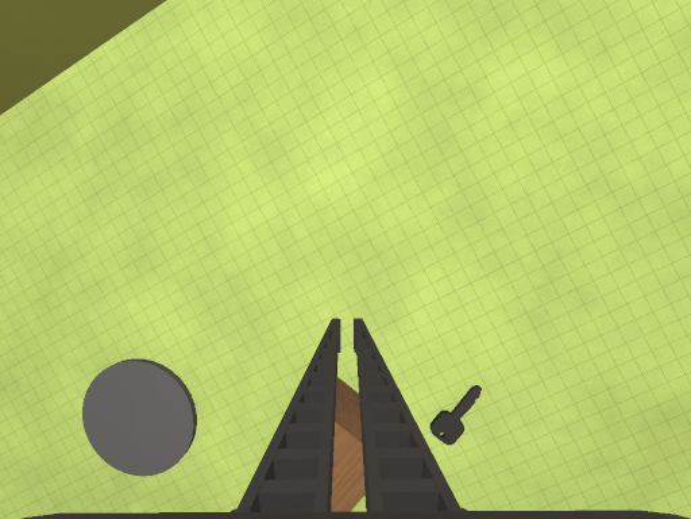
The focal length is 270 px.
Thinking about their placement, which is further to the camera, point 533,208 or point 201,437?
point 201,437

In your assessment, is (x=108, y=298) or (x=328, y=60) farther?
(x=108, y=298)

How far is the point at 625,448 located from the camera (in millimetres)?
175

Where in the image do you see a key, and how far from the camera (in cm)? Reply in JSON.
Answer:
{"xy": [454, 418], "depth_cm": 17.9}

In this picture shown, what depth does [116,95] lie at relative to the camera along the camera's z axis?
19.0 centimetres

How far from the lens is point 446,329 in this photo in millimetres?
180

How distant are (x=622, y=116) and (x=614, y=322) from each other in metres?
0.13

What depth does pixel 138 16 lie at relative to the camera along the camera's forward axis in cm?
35.6

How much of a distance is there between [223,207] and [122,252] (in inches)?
3.31

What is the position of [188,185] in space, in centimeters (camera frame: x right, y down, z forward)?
(-11.1, -5.2, 18.9)

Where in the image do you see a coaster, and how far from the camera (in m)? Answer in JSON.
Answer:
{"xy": [139, 416], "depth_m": 0.197}

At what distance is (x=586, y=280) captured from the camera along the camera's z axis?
0.17 m

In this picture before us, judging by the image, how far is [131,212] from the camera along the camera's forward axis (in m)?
0.19

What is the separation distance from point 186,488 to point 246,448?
0.06 m

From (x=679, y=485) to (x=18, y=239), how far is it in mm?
492

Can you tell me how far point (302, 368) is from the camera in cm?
19.0

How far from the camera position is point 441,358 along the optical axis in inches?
7.14

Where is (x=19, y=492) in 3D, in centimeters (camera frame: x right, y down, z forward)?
(-26.1, 18.6, 21.4)
